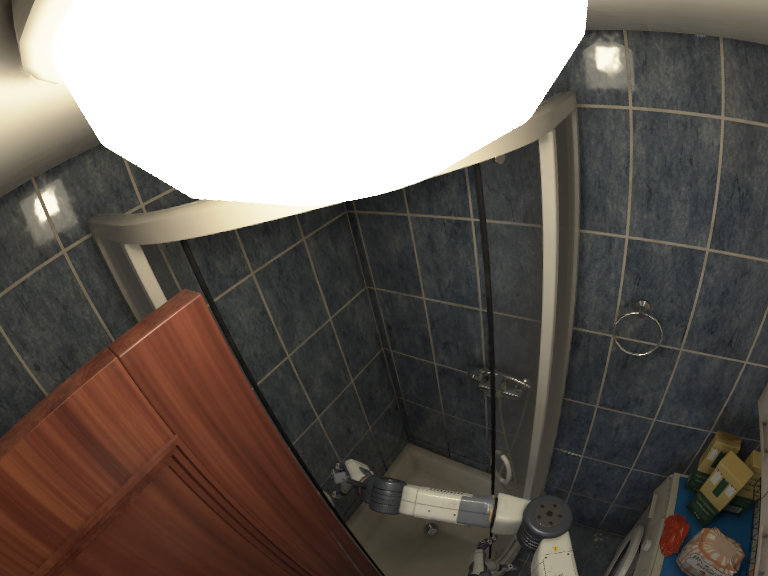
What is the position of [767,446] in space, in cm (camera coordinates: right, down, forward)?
(106.0, 43.8, 63.2)

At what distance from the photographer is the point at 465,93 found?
0.081 meters

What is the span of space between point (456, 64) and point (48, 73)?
131 millimetres

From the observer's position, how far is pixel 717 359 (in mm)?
849

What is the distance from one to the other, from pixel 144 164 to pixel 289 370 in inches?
51.01

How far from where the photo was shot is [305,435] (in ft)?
4.721

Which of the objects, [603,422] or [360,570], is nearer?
[360,570]

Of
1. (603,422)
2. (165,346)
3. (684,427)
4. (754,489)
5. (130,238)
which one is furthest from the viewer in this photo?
(603,422)

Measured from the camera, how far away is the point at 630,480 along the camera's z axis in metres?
1.299

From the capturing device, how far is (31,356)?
62.4 centimetres

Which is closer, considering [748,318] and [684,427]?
[748,318]

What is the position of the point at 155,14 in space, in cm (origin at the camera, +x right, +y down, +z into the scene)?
(-4.3, -5.2, 5.2)

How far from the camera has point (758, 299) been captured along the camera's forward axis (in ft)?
2.283

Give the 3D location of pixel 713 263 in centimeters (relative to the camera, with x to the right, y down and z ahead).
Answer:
(85.1, -6.3, 75.0)

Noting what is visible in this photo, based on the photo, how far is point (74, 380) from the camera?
0.286 m

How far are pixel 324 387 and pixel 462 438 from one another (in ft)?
2.618

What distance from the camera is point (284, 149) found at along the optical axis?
84 mm

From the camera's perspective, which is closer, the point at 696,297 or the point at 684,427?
the point at 696,297

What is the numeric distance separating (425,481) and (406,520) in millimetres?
270

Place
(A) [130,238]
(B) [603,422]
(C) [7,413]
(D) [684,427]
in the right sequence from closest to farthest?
(A) [130,238], (C) [7,413], (D) [684,427], (B) [603,422]

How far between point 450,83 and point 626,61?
91.2 cm

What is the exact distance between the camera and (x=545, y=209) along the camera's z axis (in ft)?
2.175

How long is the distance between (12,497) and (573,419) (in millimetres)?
1586
